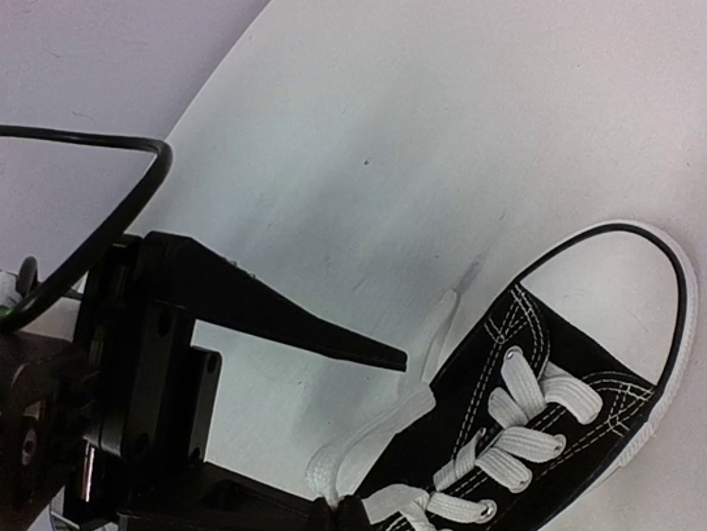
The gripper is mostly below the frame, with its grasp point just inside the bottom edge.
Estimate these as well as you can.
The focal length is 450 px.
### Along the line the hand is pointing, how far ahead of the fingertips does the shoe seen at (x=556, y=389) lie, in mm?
Something like 46 millimeters.

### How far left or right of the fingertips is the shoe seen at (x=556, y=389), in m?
0.071 meters to the right, roughly.

